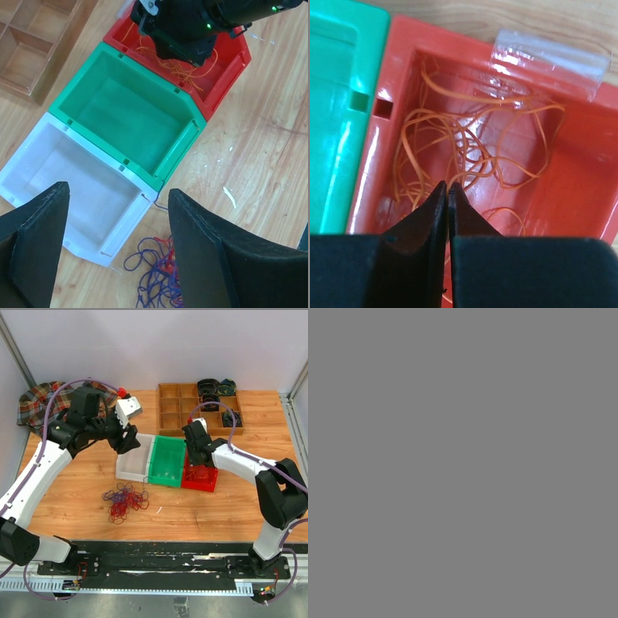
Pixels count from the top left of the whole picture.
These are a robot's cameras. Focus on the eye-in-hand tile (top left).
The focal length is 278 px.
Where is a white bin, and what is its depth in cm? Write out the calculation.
Position in the image: (25, 168)
Edges: (18, 148), (129, 233)
Size in the image = √((129 - 18)² + (233 - 148)²) = 140 px
Actual size ≈ 18.3 cm
Distance = focal length · actual size / size in the image = 278 · 18.3 / 140 = 36.3 cm
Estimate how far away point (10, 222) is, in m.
0.091
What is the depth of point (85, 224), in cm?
40.7
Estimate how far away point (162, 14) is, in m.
0.275
